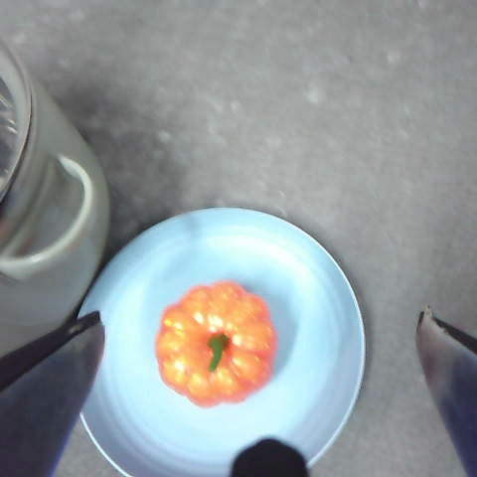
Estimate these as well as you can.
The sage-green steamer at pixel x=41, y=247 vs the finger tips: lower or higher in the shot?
Higher.
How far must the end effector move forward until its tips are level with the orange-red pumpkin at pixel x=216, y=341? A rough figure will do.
12 cm.
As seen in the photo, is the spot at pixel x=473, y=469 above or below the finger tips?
Below.
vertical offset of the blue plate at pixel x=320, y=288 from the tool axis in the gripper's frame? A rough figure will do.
9 cm down.
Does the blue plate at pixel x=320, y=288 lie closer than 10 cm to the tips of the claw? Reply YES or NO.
NO.
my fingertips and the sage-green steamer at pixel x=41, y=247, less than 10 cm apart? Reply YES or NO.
NO.
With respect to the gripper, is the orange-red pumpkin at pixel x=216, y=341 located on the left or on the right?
Left.
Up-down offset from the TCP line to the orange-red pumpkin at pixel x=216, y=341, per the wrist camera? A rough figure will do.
9 cm down.
